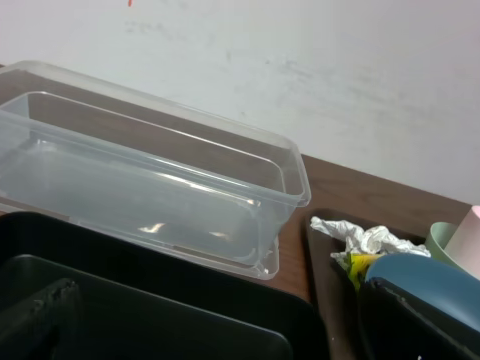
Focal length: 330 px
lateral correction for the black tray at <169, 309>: left
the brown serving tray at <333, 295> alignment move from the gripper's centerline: 0.118 m to the right, 0.181 m down
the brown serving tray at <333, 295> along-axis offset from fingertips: 0.177 m
